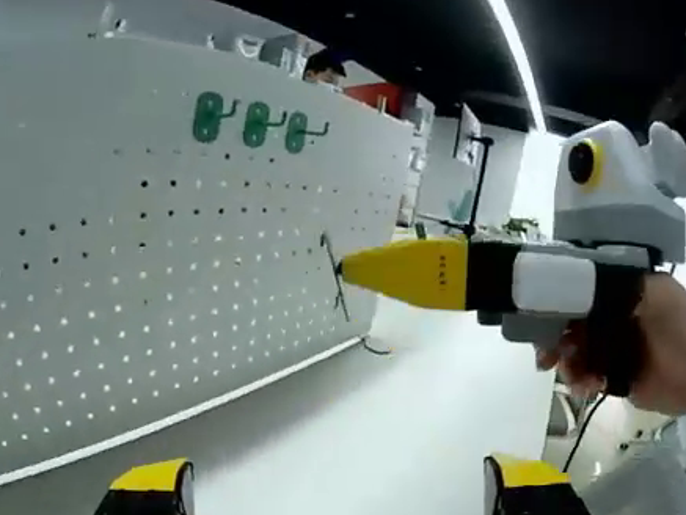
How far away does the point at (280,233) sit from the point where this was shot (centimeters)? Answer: 36.0 cm.
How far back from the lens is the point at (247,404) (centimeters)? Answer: I'd estimate 36.7 cm.
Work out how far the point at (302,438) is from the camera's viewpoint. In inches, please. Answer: Roughly 13.0 in from the viewpoint.
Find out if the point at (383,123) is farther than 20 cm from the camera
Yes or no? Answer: Yes.
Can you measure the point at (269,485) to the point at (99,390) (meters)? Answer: Looks like 0.188 m.
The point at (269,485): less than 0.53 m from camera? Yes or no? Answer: Yes.
